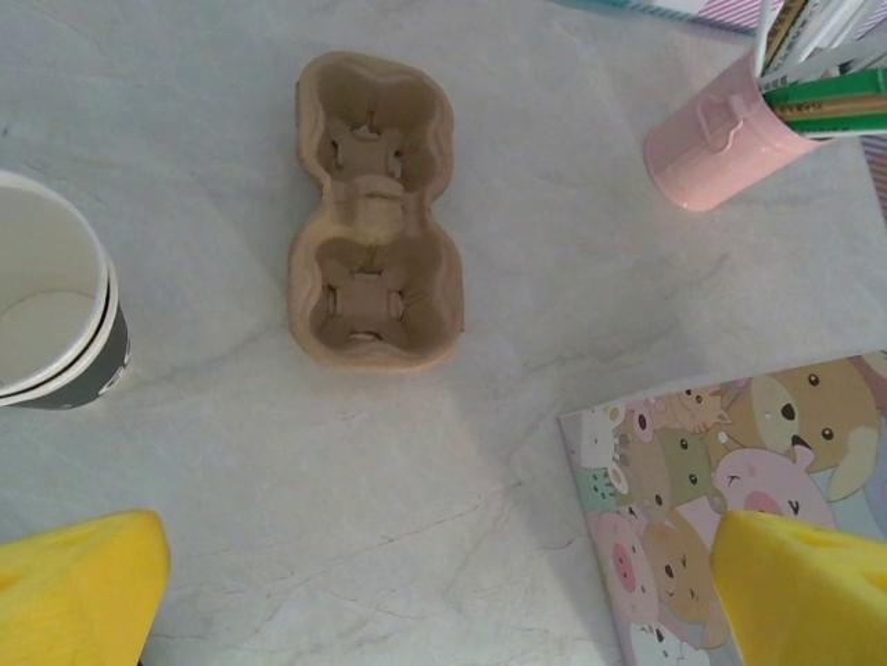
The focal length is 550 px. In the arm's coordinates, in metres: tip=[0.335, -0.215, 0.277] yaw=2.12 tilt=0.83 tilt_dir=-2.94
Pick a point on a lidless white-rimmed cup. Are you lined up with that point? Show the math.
Lidless white-rimmed cup: at (50, 312)
Spot straight below the gripper: (286, 521)
Offset right in the picture ~ -0.135 m
Offset up in the picture ~ 0.109 m
Picture right, in the arm's axes = (cos(yaw), sin(yaw)) = (cos(2.12), sin(2.12)) = (-0.522, 0.853)
Picture up, in the arm's axes = (-sin(yaw), cos(yaw)) = (-0.853, -0.522)
Move = offset right * picture right + offset up * picture up = -0.135 * (-0.522, 0.853) + 0.109 * (-0.853, -0.522) = (-0.023, -0.172) m
Goal = tip + move = (0.335, -0.215) + (-0.023, -0.172) = (0.312, -0.387) m
Distance to move = sqrt((-0.023)**2 + (-0.172)**2) = 0.174 m
Lined up (within 0.02 m)? 0.174 >= 0.02, so no
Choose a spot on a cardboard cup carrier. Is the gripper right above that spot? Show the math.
Cardboard cup carrier: at (370, 215)
Spot straight below the gripper: (286, 521)
Offset right in the picture ~ 0.031 m
Offset up in the picture ~ 0.177 m
Picture right, in the arm's axes = (cos(yaw), sin(yaw)) = (cos(2.12), sin(2.12)) = (-0.522, 0.853)
Picture up, in the arm's axes = (-sin(yaw), cos(yaw)) = (-0.853, -0.522)
Move = offset right * picture right + offset up * picture up = 0.031 * (-0.522, 0.853) + 0.177 * (-0.853, -0.522) = (-0.167, -0.066) m
Goal = tip + move = (0.335, -0.215) + (-0.167, -0.066) = (0.168, -0.281) m
Distance to move = sqrt((-0.167)**2 + (-0.066)**2) = 0.180 m
Lined up (within 0.02 m)? 0.180 >= 0.02, so no
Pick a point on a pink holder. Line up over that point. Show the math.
Pink holder: at (722, 138)
Spot straight below the gripper: (286, 521)
Offset right in the picture ~ 0.292 m
Offset up in the picture ~ 0.275 m
Picture right, in the arm's axes = (cos(yaw), sin(yaw)) = (cos(2.12), sin(2.12)) = (-0.522, 0.853)
Picture up, in the arm's axes = (-sin(yaw), cos(yaw)) = (-0.853, -0.522)
Move = offset right * picture right + offset up * picture up = 0.292 * (-0.522, 0.853) + 0.275 * (-0.853, -0.522) = (-0.387, 0.106) m
Goal = tip + move = (0.335, -0.215) + (-0.387, 0.106) = (-0.052, -0.109) m
Distance to move = sqrt((-0.387)**2 + 0.106**2) = 0.401 m
Lined up to begin with (within 0.02 m)? 0.401 >= 0.02, so no
